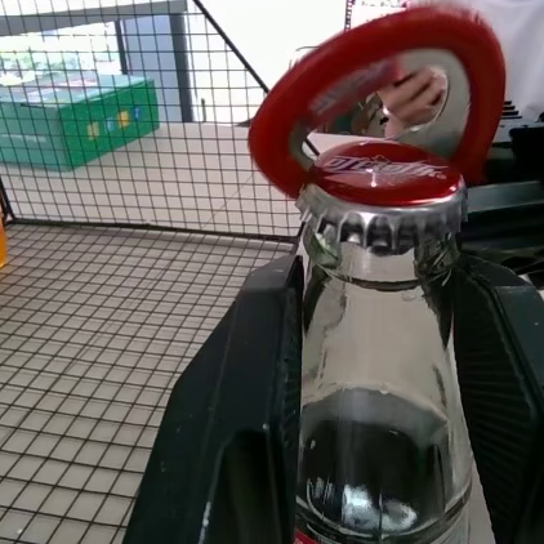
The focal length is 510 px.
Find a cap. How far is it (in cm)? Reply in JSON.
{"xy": [377, 195], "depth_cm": 7.3}
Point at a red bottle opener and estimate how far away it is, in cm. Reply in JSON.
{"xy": [355, 63], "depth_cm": 6.8}
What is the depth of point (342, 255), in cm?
7.8
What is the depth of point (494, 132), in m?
0.091
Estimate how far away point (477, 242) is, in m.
0.111
